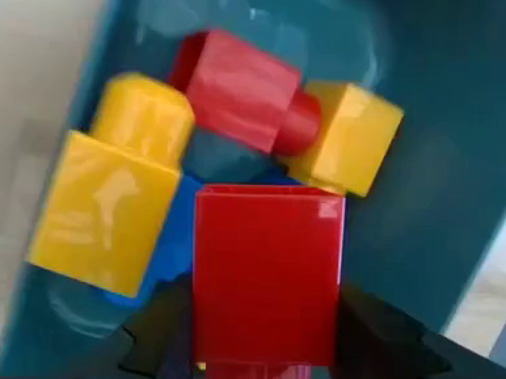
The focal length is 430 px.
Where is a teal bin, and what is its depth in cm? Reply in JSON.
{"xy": [466, 47], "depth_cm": 16.0}
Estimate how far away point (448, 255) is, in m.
0.157
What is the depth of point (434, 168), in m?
0.169
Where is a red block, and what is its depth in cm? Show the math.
Location: (266, 244)
Edges: (194, 274), (338, 278)
Apparent size = sqrt((338 - 194)^2 + (278 - 274)^2) = 144 px
Real size ≈ 3.0 cm
Distance from the camera = focal length * real size / apparent size = 430 * 3.0 / 144 = 9.0 cm
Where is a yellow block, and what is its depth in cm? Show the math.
Location: (113, 189)
Edges: (79, 279), (125, 151)
Apparent size = sqrt((125 - 79)^2 + (279 - 151)^2) = 136 px
Real size ≈ 3.8 cm
Distance from the camera = focal length * real size / apparent size = 430 * 3.8 / 136 = 12.0 cm
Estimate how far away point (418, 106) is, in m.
0.178
